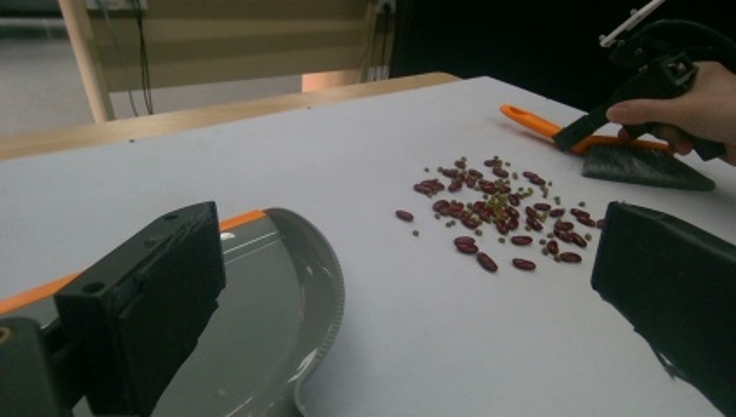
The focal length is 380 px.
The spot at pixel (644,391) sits 20 centimetres from the camera.
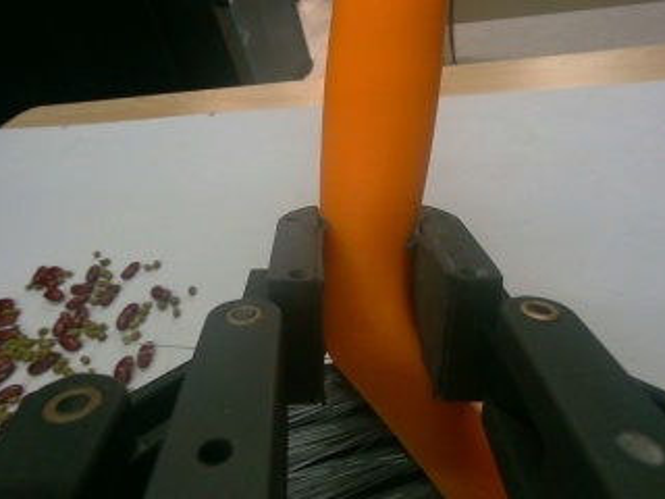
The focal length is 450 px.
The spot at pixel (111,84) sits 130 centimetres from the camera.
